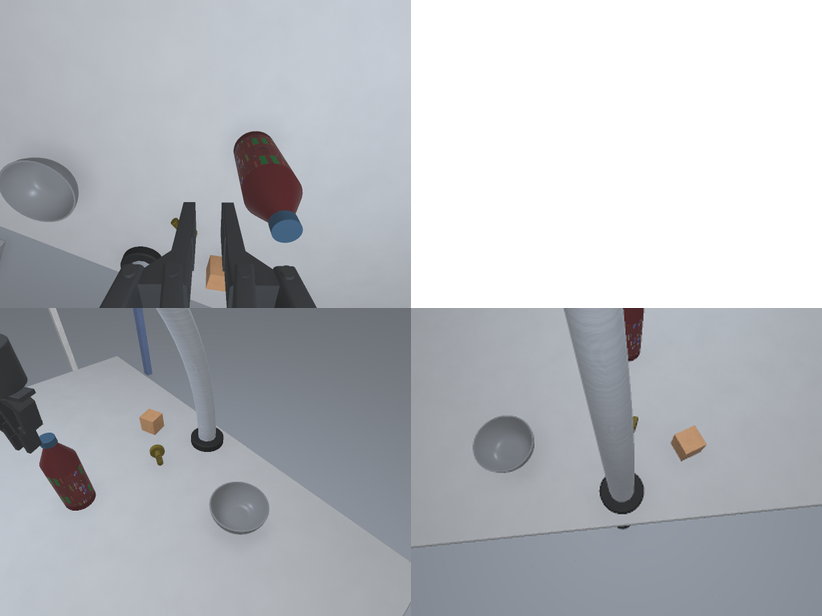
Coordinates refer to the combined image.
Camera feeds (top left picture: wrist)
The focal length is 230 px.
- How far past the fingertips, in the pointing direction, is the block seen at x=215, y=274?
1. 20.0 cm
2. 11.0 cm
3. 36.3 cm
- 1.
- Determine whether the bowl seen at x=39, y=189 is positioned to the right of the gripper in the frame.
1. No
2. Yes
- 1.
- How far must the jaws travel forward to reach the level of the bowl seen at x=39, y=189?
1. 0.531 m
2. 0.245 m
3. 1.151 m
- 2.
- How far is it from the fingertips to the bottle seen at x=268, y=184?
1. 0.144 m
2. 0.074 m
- 1.
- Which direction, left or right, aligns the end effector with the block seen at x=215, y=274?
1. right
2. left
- 1.
